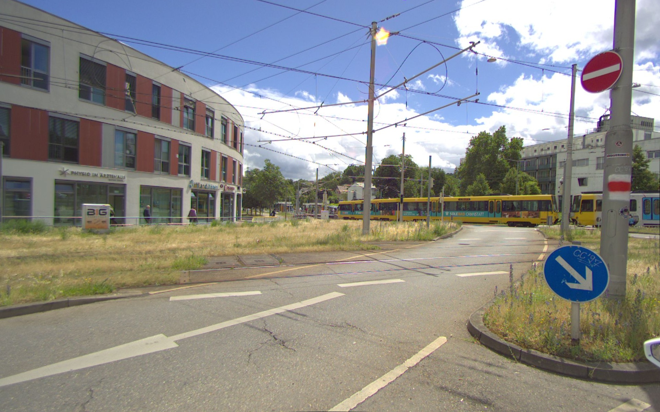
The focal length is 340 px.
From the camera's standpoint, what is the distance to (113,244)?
1197 centimetres

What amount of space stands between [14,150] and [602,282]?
26479 millimetres

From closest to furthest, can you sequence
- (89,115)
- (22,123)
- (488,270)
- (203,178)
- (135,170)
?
(488,270)
(22,123)
(89,115)
(135,170)
(203,178)

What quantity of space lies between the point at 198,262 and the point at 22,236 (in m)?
10.4

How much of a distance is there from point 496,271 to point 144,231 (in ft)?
50.9

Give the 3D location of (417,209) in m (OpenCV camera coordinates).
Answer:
(11.55, 0.18, 46.08)

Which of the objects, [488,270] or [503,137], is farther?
[503,137]

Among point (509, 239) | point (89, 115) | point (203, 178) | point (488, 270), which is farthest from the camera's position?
point (203, 178)

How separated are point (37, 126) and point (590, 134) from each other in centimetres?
8905

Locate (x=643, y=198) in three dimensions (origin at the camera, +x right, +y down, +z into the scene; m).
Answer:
(29.90, -0.91, 32.56)

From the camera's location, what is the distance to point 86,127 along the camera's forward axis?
2207 cm

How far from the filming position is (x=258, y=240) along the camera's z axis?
13196mm

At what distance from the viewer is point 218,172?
1397 inches

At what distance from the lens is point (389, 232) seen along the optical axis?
16186mm

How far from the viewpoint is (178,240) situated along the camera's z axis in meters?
12.9

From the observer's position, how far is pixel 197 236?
48.6 feet

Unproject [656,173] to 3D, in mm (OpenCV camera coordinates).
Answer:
(46168, -4781, 48219)

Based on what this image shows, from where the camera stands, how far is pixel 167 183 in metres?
28.0

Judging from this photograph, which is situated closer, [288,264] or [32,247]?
[288,264]

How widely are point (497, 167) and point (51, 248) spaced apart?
7733cm

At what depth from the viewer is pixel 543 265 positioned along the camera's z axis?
12.8 feet

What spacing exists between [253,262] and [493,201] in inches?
1556

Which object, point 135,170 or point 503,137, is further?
point 503,137
